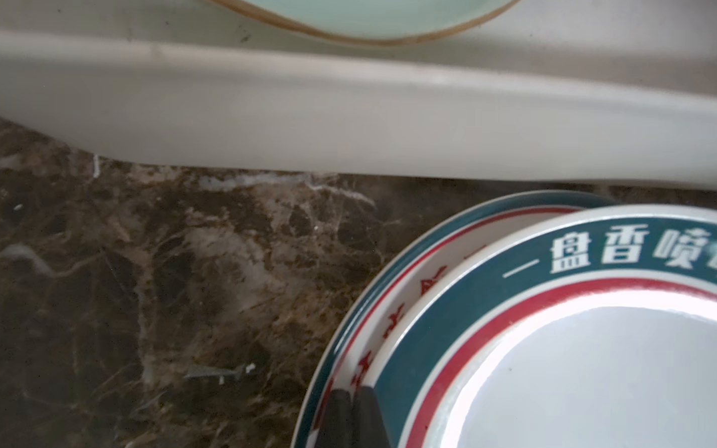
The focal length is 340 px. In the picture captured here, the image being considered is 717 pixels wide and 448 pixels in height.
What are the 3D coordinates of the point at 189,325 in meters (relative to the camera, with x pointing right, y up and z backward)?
(-0.054, -0.030, -0.107)

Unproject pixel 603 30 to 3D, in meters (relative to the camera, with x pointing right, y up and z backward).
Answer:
(0.106, 0.078, -0.148)

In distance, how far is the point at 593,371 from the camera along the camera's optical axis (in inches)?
4.53

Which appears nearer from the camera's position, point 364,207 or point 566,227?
point 566,227

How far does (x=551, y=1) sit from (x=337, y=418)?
0.552 ft

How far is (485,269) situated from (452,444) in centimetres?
5.4

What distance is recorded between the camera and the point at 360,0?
10.9 cm

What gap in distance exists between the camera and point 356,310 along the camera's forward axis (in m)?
0.099

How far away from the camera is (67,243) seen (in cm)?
10.2

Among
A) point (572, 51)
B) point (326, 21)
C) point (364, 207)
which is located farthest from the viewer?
point (572, 51)

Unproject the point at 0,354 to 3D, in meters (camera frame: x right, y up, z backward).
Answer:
(-0.104, -0.035, -0.096)

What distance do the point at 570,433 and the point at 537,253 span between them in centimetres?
6.0

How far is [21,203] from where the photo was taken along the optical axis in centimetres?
10.0

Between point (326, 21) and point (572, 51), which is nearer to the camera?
point (326, 21)

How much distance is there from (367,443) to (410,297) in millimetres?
39

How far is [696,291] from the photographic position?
0.354 feet

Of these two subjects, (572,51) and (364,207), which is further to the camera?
(572,51)

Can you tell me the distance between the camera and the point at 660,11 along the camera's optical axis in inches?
6.12

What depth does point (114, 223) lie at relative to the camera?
10.5cm

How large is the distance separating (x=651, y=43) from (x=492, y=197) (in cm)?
10.4

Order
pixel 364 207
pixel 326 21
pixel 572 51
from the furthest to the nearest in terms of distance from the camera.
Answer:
1. pixel 572 51
2. pixel 364 207
3. pixel 326 21

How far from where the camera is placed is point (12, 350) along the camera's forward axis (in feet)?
0.316

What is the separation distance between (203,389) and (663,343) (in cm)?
15.0
